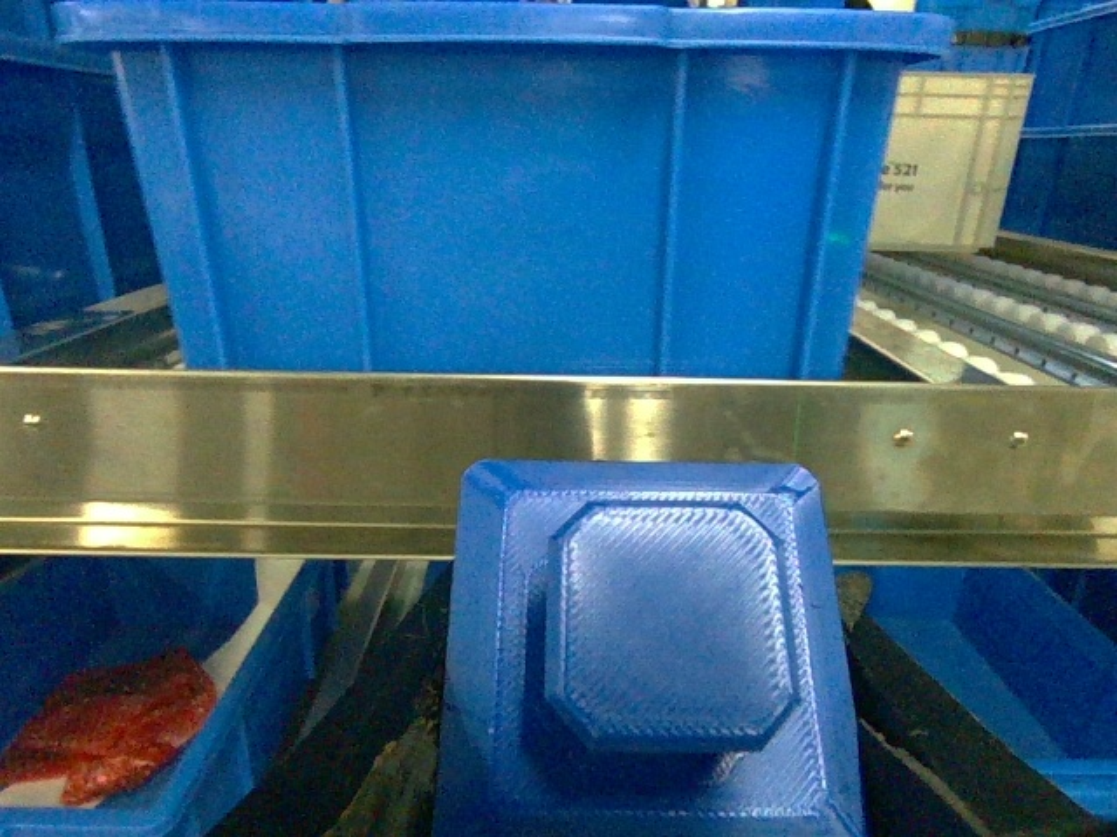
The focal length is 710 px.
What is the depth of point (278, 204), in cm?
29.6
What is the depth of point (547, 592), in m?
0.068
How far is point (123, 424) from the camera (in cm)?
32.0
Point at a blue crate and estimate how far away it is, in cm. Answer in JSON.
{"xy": [393, 187], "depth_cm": 29.3}
